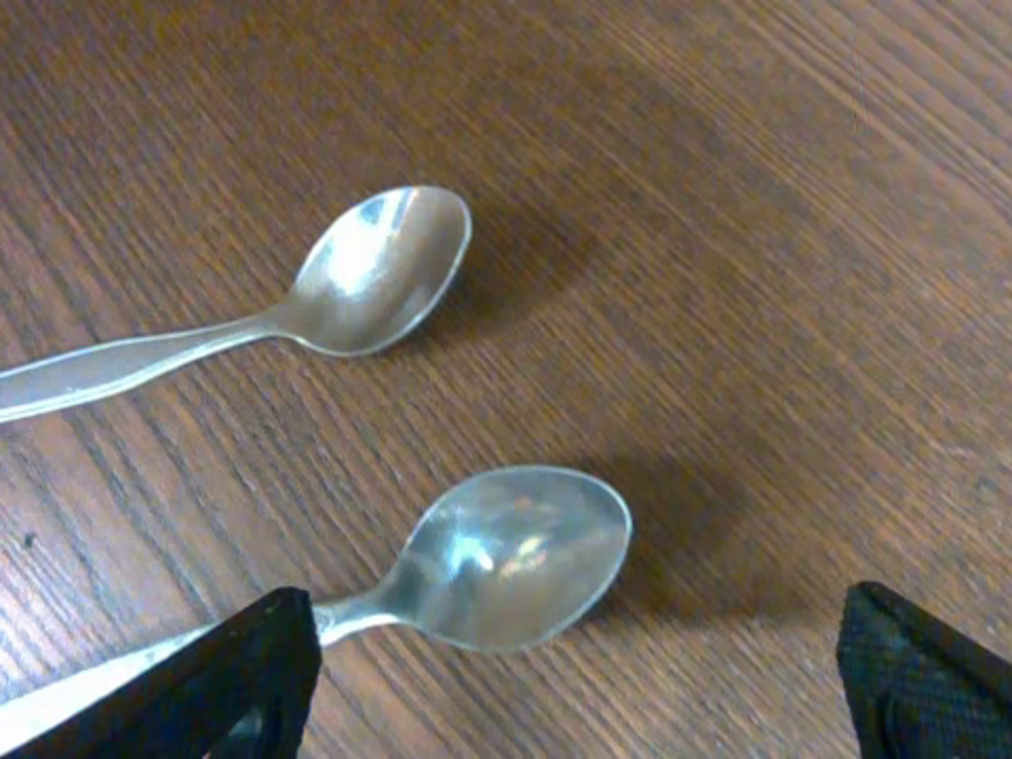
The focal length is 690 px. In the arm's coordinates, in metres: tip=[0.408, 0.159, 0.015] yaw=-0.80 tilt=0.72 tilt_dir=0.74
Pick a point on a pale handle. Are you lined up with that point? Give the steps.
Pale handle: at (91, 372)
Going straight down, the gripper lands at: (576, 619)
Error right in the picture ≈ -0.089 m
Error up in the picture ≈ 0.040 m
Picture right, in the arm's axes = (cos(yaw), sin(yaw)) = (cos(-0.80), sin(-0.80)) = (0.697, -0.717)
Picture up, in the arm's axes = (-sin(yaw), cos(yaw)) = (0.717, 0.697)
Move = error right · picture right + error up · picture up = -0.089 · (0.697, -0.717) + 0.040 · (0.717, 0.697) = (-0.033, 0.092) m
New position = tip + move = (0.408, 0.159) + (-0.033, 0.092) = (0.375, 0.251) m
Length of the move = √((-0.033)² + 0.092²) = 0.098 m
Lined up (within 0.02 m)? 0.098 ≥ 0.02, so no
